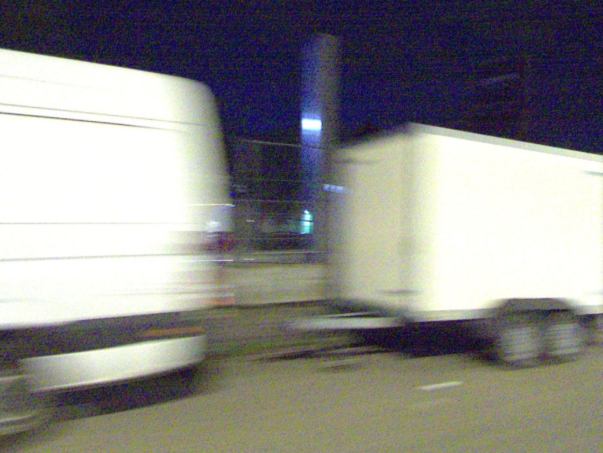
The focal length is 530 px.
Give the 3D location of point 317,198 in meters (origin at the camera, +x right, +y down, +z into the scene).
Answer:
(0.35, -0.59, 11.58)

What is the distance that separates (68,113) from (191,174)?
95cm

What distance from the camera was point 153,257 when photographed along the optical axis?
154 inches

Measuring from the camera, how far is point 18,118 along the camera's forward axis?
11.6 feet

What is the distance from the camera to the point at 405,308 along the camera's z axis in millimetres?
5389

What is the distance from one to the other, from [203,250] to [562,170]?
4.55 metres

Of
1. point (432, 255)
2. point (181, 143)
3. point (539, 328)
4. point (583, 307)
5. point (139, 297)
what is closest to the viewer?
point (139, 297)

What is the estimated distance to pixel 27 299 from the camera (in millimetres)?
3481

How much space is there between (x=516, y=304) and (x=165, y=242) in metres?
3.80

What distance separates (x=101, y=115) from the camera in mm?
3831

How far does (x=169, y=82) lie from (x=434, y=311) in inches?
131

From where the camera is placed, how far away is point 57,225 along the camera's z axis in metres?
3.62

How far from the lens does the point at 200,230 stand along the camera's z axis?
414 cm

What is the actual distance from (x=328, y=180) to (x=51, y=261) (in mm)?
8474

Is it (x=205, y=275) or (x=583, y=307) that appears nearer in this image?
(x=205, y=275)

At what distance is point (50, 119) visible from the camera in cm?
365

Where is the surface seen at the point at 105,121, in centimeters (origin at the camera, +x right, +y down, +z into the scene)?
(-142, -73, 384)

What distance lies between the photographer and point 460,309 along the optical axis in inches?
218

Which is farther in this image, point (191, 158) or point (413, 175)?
point (413, 175)

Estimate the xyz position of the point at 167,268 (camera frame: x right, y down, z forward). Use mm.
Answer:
(-995, 300, 3952)

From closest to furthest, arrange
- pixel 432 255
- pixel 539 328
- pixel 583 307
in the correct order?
1. pixel 432 255
2. pixel 539 328
3. pixel 583 307

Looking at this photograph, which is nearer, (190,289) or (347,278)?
(190,289)

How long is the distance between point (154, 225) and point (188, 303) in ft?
2.24
